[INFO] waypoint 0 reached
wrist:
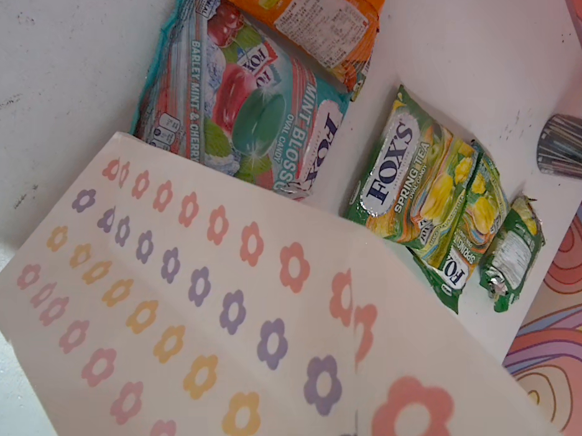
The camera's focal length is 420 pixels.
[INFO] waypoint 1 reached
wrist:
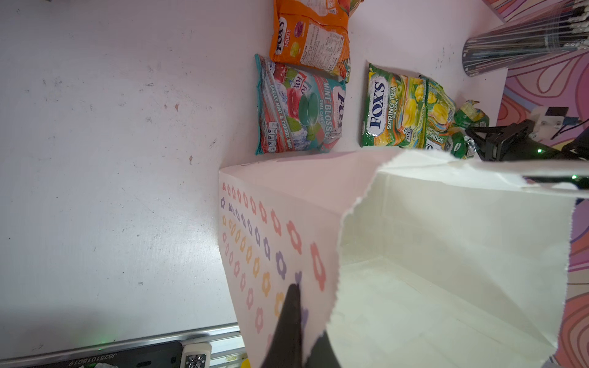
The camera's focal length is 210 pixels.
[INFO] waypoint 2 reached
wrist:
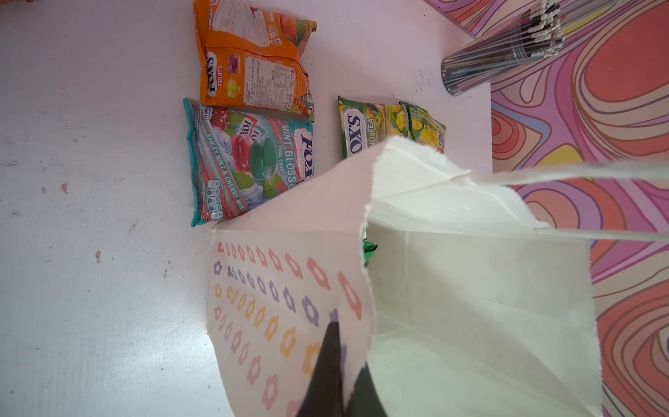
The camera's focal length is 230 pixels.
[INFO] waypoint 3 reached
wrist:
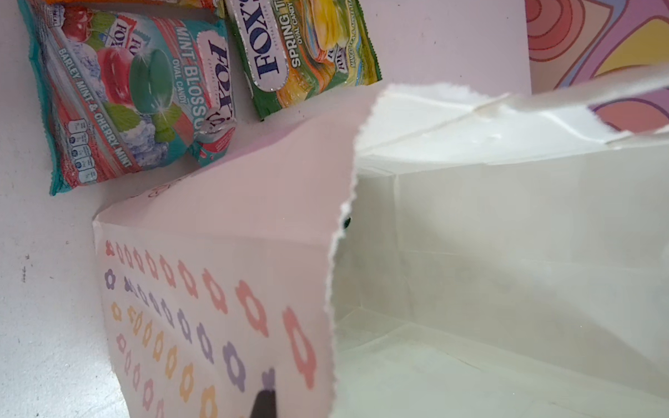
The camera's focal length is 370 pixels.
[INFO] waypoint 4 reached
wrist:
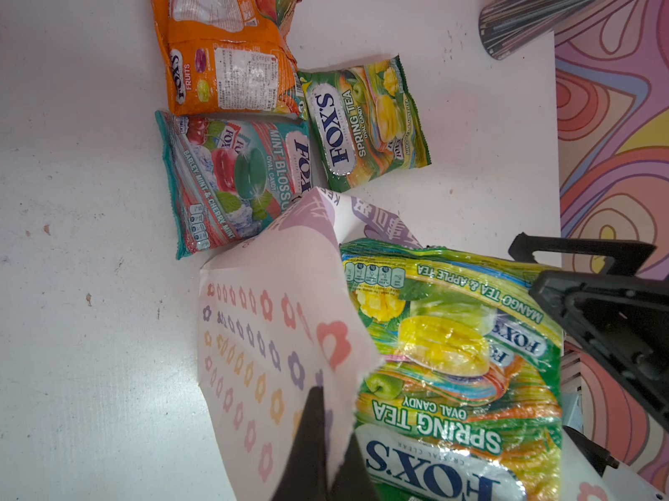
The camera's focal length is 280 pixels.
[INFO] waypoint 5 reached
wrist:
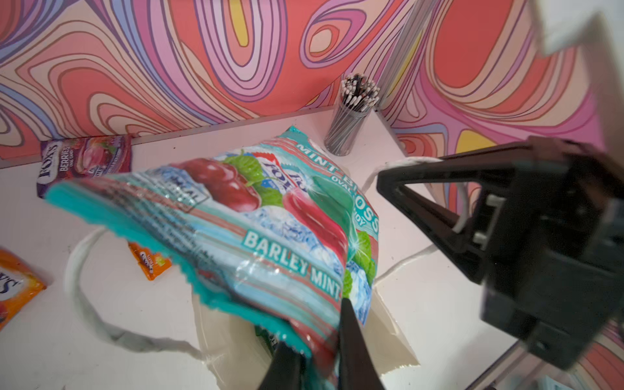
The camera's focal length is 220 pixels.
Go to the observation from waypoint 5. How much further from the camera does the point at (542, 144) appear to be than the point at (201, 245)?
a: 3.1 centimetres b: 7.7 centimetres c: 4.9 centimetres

c

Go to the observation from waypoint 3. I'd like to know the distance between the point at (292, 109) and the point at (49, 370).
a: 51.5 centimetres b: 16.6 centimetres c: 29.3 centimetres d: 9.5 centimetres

c

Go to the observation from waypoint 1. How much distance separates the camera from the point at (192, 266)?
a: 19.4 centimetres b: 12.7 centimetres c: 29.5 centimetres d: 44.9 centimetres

c

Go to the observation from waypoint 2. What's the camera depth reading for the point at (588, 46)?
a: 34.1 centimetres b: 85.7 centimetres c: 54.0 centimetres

c

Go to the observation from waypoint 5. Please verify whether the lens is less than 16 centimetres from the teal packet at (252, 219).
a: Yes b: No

a

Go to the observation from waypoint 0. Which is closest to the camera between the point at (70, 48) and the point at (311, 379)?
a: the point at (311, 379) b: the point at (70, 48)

a

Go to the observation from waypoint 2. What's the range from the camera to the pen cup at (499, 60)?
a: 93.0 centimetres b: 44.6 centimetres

b

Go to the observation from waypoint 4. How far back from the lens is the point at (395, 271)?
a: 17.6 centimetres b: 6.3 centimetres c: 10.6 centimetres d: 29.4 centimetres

a

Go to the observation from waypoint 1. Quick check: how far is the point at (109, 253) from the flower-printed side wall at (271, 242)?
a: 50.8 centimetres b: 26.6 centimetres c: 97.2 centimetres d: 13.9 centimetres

b

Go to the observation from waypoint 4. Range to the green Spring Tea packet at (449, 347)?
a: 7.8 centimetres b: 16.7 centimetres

b

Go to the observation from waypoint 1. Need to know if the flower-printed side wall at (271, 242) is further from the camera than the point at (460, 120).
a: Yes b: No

b

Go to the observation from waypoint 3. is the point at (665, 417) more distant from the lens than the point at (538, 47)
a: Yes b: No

b

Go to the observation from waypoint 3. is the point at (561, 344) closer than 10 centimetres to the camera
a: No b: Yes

a

